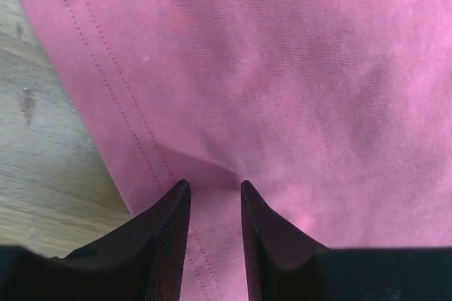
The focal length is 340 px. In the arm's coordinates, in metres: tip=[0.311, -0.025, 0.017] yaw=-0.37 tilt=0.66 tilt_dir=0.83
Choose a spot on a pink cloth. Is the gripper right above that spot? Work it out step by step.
Pink cloth: at (323, 66)
Where the gripper would land: (209, 183)
Error right in the image ≈ 0.051 m
Error up in the image ≈ 0.051 m
Image right, in the arm's axes = (cos(yaw), sin(yaw)) = (cos(-0.37), sin(-0.37)) = (0.932, -0.362)
Image up, in the arm's axes = (-sin(yaw), cos(yaw)) = (0.362, 0.932)
Move = error right * image right + error up * image up = 0.051 * (0.932, -0.362) + 0.051 * (0.362, 0.932) = (0.066, 0.029) m
Target = tip + move = (0.311, -0.025) + (0.066, 0.029) = (0.377, 0.004) m
Length of the move = sqrt(0.066^2 + 0.029^2) = 0.072 m
Lined up (within 0.02 m)? 0.072 >= 0.02, so no
